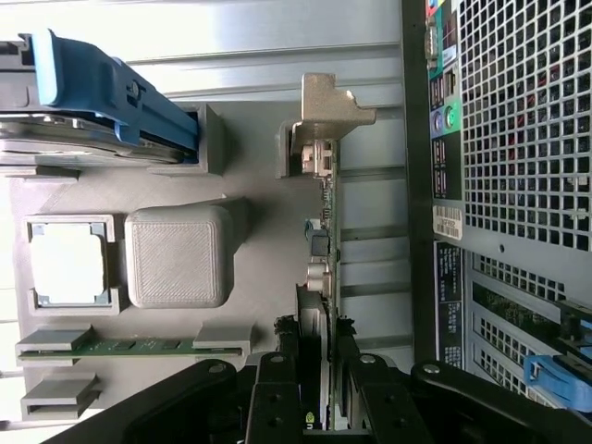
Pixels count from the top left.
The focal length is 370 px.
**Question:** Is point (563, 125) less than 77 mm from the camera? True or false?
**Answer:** false

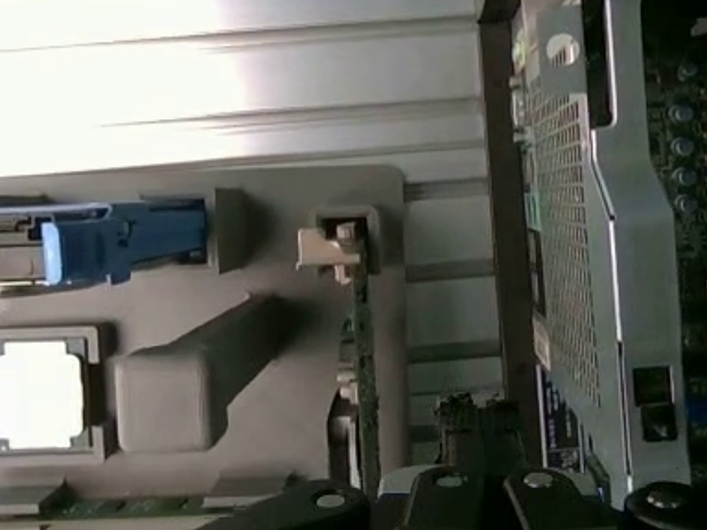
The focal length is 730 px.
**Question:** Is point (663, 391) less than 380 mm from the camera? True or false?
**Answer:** true

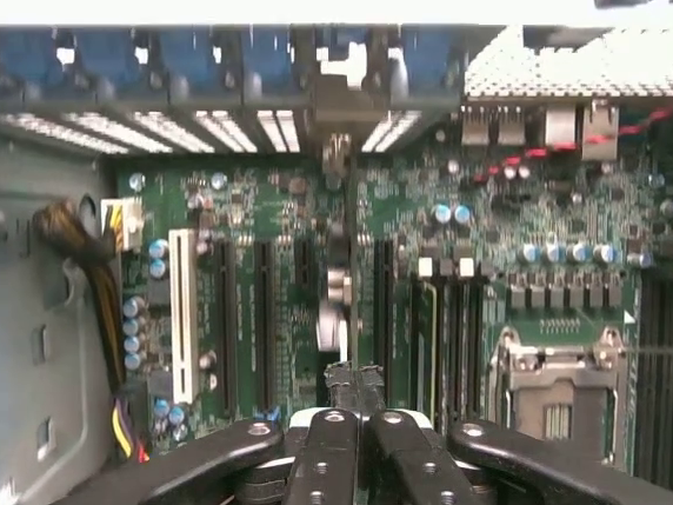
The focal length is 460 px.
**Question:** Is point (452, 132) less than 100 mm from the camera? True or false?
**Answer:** false

